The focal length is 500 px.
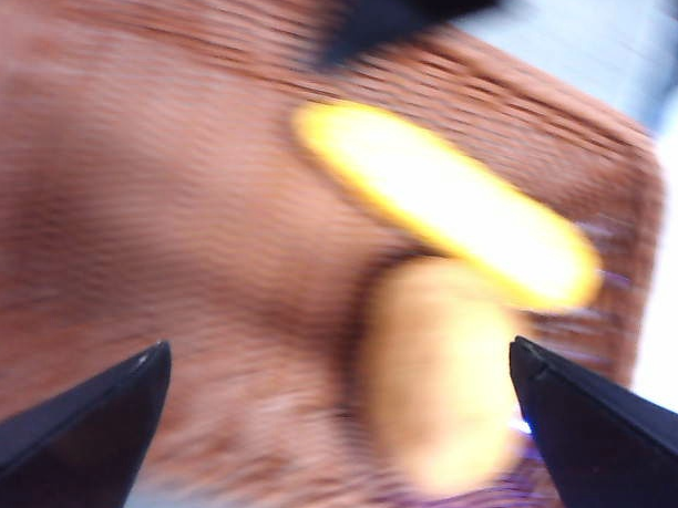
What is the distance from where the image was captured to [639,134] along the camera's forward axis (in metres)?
0.252

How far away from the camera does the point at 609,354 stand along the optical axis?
9.76 inches

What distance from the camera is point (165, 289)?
21.7 centimetres

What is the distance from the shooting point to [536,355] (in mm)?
116

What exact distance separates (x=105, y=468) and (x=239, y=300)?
0.422 feet

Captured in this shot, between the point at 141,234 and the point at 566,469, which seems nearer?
the point at 566,469

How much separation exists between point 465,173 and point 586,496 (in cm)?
16.4

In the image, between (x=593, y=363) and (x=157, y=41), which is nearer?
(x=157, y=41)

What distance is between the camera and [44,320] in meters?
0.201

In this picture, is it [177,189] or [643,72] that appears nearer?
[177,189]

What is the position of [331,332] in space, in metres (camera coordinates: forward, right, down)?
(0.235, -0.003, 0.037)

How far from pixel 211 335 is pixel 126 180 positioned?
7.5 cm

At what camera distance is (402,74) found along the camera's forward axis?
243 millimetres

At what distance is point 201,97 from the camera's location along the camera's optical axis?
225 mm

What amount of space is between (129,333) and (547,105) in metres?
0.222

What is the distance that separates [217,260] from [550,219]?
0.524ft

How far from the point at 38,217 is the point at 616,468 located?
0.693 feet

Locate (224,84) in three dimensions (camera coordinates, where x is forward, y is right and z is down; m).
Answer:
(0.229, -0.052, -0.077)

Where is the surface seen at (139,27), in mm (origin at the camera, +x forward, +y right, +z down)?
(220, -87, -99)

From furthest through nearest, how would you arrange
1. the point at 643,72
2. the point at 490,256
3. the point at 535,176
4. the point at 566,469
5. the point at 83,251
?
the point at 643,72, the point at 535,176, the point at 490,256, the point at 83,251, the point at 566,469

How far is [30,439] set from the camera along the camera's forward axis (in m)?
0.083

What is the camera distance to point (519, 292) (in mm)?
238

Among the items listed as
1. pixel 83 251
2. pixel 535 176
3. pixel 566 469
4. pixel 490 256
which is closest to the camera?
pixel 566 469
